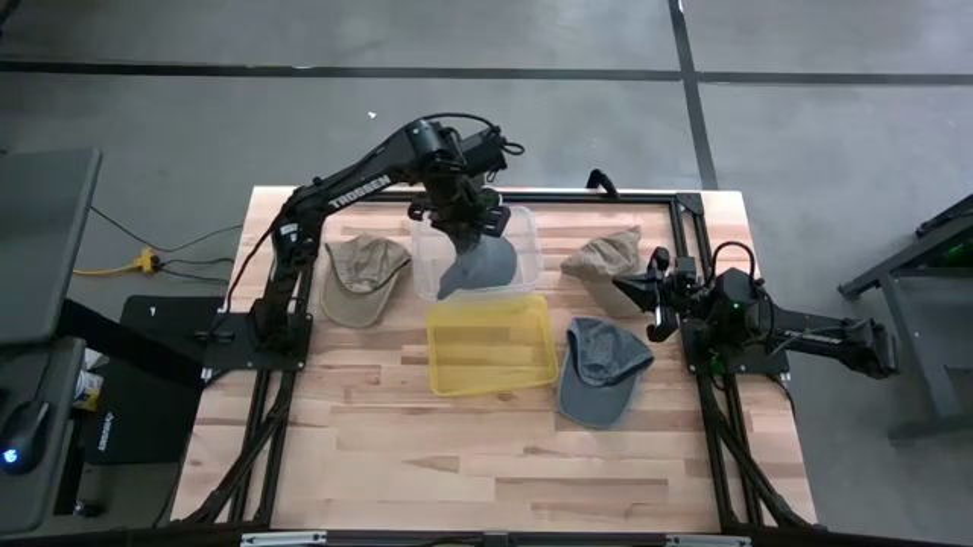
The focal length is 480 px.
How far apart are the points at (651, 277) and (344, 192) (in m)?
0.540
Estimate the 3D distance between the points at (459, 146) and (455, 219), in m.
0.131
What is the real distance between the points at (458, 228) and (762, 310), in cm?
55.8
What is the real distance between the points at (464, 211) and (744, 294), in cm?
47.1
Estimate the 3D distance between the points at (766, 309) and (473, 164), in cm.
57.4
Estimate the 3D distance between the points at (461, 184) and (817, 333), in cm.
65.8
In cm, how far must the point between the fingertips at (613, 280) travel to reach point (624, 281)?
1.9
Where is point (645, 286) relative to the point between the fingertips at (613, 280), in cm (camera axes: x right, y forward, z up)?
5.2, -1.8, -1.0
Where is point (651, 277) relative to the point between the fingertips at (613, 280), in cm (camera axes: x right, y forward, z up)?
6.5, -1.1, 0.6
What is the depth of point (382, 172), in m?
0.672
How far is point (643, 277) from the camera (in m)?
0.873
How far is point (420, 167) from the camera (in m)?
0.672
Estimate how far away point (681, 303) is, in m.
0.848
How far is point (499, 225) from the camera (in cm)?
78.7
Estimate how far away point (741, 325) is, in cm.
83.1
